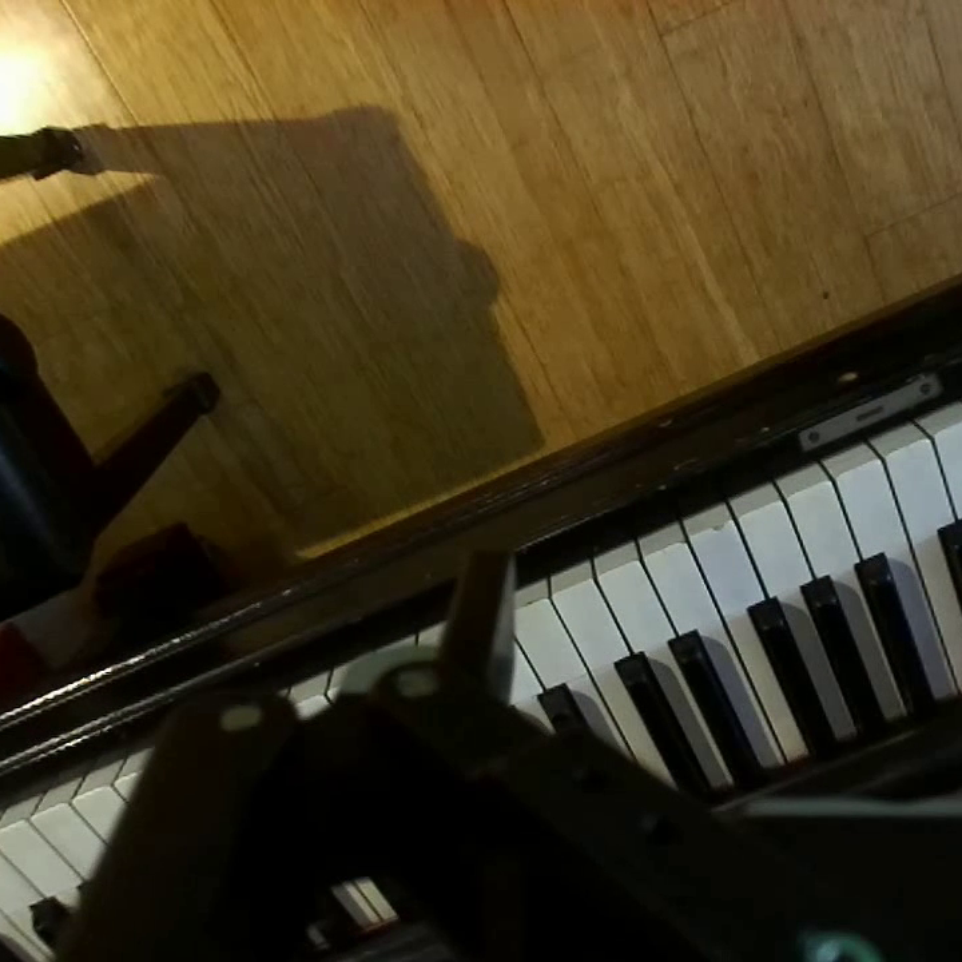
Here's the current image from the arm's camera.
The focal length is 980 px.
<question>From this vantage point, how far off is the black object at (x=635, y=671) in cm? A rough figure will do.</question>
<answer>roughly 48 cm</answer>
